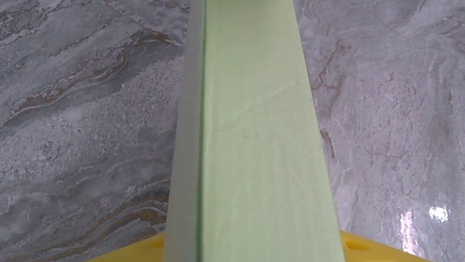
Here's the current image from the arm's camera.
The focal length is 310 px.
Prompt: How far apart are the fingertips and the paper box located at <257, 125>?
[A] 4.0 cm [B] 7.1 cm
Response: A

